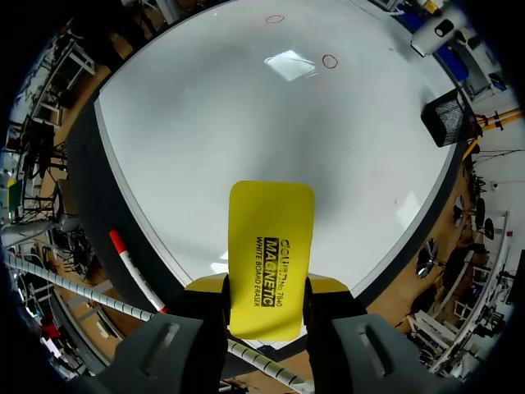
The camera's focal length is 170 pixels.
Input: At what distance from the camera does the yellow eraser at x=271, y=222 appear? I need it in inches. Reply in plain English.
Output: It's roughly 3.5 in from the lens.
Input: Edge to edge, how wide is the yellow eraser at x=271, y=222? I need it in inches. Reply in plain English.
Output: Probably around 1.7 in.
